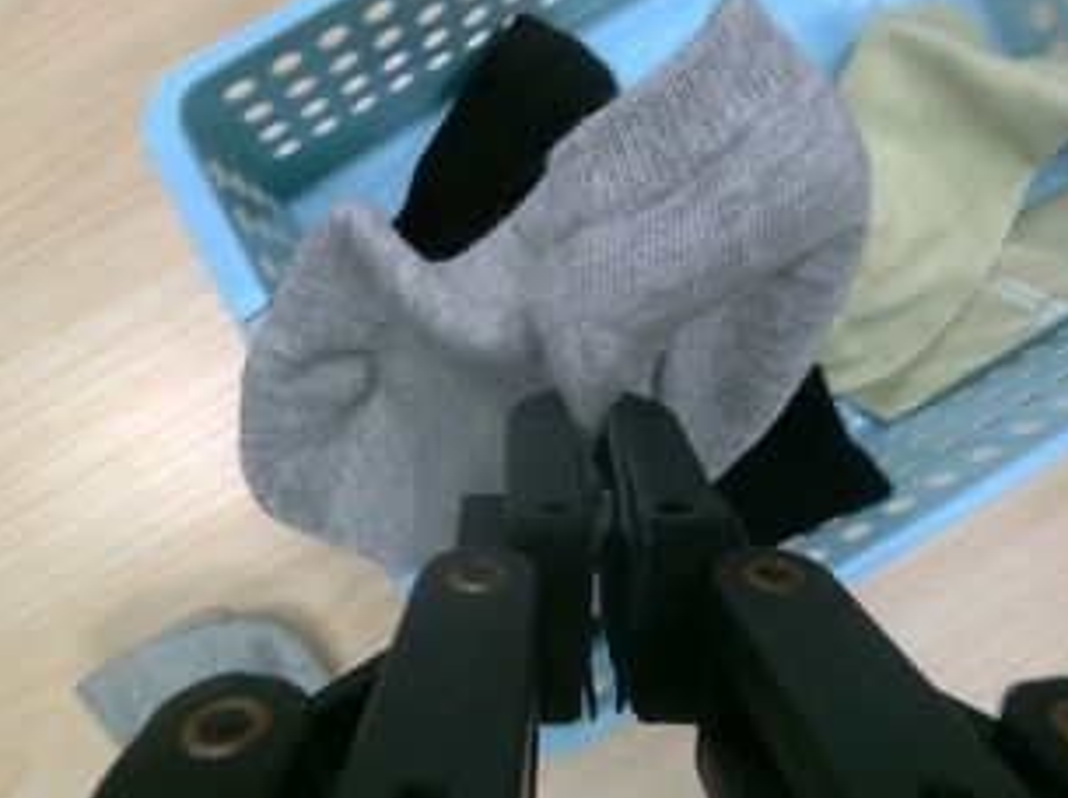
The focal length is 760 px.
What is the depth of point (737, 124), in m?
0.100
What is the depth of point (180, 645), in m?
0.261
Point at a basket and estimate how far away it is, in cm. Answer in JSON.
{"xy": [292, 120], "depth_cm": 24.3}
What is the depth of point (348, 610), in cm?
28.7
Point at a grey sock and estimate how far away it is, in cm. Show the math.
Location: (218, 642)
Opposite edges: (85, 701), (301, 640)
Apparent span = sqrt((301 - 85)^2 + (701 - 640)^2) = 224 px
Real span ≈ 7.6 cm
Distance = focal length * real span / apparent span = 760 * 7.6 / 224 = 25.8 cm
